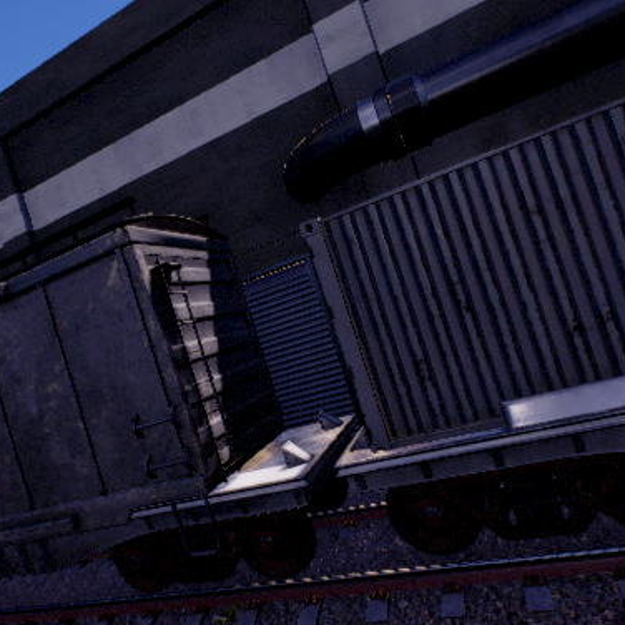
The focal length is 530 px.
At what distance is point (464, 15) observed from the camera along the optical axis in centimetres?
1003

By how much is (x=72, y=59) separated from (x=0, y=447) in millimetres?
9293

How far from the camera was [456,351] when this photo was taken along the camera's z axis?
5.74 metres

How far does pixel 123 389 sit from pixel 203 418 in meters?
1.07

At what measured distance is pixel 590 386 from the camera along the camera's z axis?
5.39 m

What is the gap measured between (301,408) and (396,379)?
19.4ft

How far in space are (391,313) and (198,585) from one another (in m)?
4.75

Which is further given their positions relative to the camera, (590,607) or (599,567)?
(599,567)

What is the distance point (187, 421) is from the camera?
614 centimetres

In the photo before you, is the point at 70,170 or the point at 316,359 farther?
the point at 70,170

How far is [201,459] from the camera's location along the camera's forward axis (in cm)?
618

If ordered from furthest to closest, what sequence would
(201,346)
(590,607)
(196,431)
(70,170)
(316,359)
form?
(70,170) → (316,359) → (201,346) → (196,431) → (590,607)

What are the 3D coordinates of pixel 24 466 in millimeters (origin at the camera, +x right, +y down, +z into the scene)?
(-4070, 2169, 6885)

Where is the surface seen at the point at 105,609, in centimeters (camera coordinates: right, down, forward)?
(-292, 418, 697)

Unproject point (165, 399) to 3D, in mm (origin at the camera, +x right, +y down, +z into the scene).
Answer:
(-1793, 1056, 6171)

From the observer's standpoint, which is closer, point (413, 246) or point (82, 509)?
point (413, 246)

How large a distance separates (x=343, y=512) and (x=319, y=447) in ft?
5.98

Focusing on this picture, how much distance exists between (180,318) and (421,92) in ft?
17.3

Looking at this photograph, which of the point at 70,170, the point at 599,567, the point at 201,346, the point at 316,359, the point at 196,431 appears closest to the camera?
the point at 599,567

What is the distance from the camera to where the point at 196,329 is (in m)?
6.74

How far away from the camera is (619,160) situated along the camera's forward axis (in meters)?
5.31

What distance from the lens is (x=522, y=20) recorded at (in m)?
9.82

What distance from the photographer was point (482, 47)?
8.76 m
